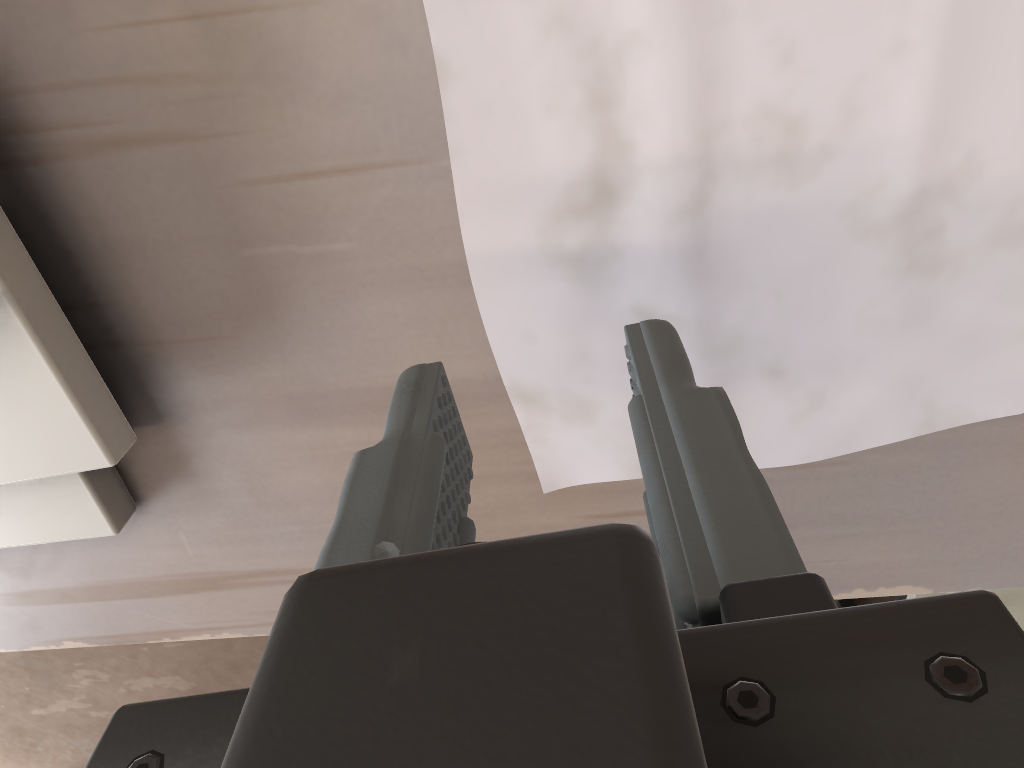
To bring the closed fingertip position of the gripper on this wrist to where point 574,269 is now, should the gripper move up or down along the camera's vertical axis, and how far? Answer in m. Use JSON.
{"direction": "up", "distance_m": 0.042}

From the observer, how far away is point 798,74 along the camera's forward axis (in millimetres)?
210

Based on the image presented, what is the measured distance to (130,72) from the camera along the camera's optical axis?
21.2 cm

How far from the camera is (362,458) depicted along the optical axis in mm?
127

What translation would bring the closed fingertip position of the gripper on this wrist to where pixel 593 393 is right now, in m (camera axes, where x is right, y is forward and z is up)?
(0.024, 0.110, -0.001)

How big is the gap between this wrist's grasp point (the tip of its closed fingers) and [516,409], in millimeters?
114

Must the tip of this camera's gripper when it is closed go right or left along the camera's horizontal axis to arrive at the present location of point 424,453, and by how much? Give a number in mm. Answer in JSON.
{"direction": "left", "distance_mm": 23}

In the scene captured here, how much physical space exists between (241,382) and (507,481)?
0.372 feet

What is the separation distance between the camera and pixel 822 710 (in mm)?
61

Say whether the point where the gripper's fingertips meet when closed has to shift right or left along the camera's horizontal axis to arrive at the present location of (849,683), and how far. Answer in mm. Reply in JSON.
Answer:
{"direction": "right", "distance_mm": 23}

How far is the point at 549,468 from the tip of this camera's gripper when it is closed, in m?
0.13

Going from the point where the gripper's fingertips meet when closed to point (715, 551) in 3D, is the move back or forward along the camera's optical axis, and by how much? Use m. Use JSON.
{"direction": "back", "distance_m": 0.068}

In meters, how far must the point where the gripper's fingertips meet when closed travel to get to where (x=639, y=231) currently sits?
0.10

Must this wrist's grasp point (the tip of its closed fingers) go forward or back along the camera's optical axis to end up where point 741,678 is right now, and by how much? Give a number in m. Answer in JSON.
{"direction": "back", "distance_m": 0.093}

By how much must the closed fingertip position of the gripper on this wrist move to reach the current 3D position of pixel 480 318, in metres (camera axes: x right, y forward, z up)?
(-0.019, 0.095, 0.026)

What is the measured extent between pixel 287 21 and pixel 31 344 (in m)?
0.13

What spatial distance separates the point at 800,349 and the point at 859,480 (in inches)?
2.86

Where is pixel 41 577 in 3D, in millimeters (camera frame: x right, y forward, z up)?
(-220, 323, -90)

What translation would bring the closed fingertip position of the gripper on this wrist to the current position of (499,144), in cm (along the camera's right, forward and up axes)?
(-1.1, 6.3, 7.9)

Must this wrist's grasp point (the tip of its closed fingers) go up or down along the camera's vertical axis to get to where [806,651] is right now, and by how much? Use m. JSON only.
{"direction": "down", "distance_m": 0.023}
